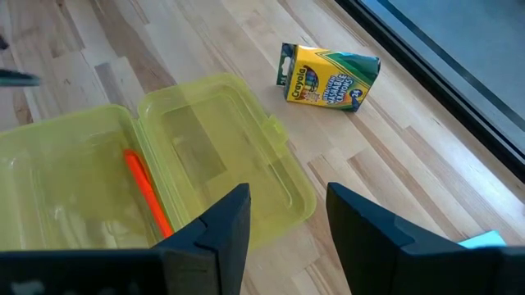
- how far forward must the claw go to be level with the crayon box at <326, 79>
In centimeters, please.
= 23.5
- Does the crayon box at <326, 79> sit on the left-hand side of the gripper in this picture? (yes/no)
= No.
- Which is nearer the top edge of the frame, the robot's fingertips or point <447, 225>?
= The robot's fingertips.
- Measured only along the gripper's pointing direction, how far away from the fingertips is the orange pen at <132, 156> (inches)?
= 7.5
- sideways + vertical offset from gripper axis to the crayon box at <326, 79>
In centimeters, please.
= right by 6.1 / up by 2.1
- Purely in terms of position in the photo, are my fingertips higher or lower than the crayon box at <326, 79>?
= Lower.
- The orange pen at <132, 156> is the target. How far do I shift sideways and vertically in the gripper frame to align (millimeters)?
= left by 169 / down by 63
